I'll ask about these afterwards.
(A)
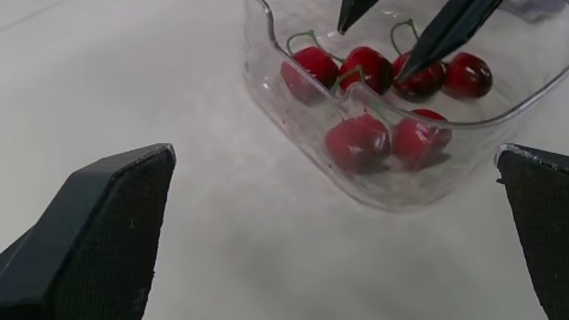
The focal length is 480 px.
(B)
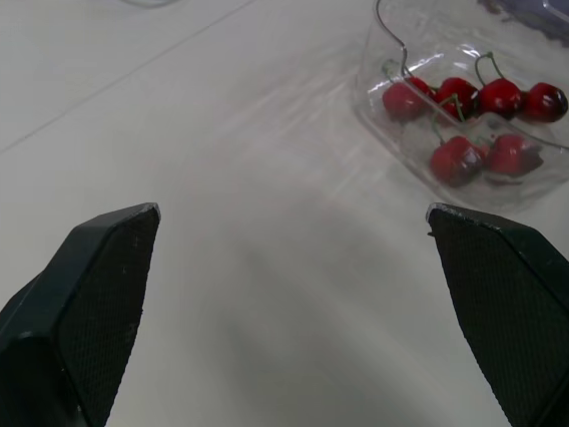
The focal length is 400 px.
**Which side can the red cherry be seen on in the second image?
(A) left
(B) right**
B

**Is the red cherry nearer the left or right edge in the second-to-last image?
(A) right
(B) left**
A

